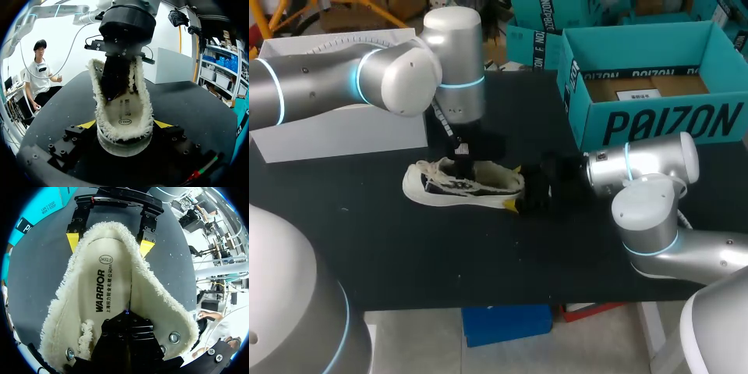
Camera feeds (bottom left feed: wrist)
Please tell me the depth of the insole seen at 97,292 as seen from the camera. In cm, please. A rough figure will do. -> 9 cm.
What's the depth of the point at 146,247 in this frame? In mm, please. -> 99 mm.
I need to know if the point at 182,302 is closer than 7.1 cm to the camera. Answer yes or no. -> No.
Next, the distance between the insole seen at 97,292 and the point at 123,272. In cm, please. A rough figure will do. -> 4 cm.
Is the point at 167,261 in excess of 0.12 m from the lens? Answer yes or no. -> Yes.
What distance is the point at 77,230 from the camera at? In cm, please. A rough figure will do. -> 7 cm.
